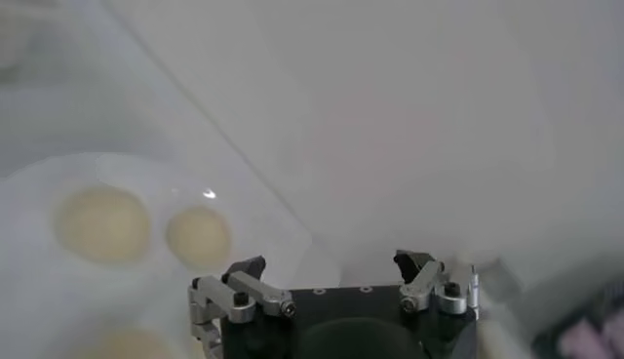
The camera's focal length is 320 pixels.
Input: Measure the straight-line distance from point [452, 201] to point [266, 238]. [millimetres]
Output: 344
Input: Which is the far one, point [554, 267] or point [33, 293]?
Output: point [554, 267]
Input: Tell me how far into the scene point [527, 287] sits, measured from the camera. [millimetres]
Output: 606
Input: Is point [163, 298] further back in the scene than point [320, 191]? Return a boolean.
Output: false
Input: So how far is point [33, 293] from point [554, 267]? [millimetres]
Output: 746
Input: Tell me how far it is between point [163, 298] and point [320, 191]. [millimetres]
Output: 368
Input: Depth of point [266, 238] from the viewer? [millimetres]
Output: 556
Input: Looking at this photo, what's the depth of point [452, 201]? [millimetres]
Output: 589
